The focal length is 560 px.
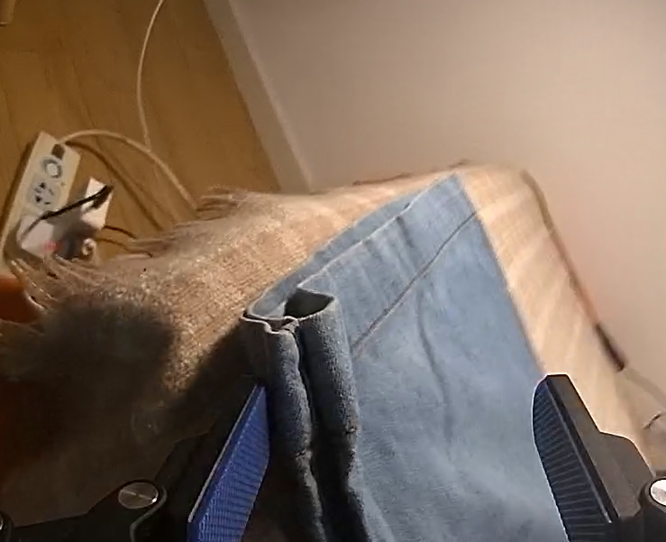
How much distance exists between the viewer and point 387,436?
160mm

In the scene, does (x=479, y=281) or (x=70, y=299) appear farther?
(x=479, y=281)

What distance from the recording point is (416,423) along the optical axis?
0.582 ft

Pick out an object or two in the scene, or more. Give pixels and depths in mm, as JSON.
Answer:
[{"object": "bunched hem", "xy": [310, 354], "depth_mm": 132}]

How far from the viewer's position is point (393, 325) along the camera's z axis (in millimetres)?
195

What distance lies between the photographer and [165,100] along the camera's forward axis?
662 mm

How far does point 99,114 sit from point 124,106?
0.147 ft

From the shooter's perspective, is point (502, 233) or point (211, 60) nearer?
point (502, 233)

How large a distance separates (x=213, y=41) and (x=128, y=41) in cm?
18.2

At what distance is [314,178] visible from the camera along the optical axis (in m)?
0.79

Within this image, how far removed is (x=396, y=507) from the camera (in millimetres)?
145

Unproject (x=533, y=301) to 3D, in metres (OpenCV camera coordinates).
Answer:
(0.153, 0.024, 0.411)

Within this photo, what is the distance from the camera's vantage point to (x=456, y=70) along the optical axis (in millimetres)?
670

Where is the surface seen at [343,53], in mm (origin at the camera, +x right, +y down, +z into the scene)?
(9, -296, 732)

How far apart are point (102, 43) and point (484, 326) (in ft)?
1.85

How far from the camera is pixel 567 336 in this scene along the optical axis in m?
0.47

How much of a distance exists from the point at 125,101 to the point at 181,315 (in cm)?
54.8

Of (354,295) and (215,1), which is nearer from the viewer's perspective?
(354,295)
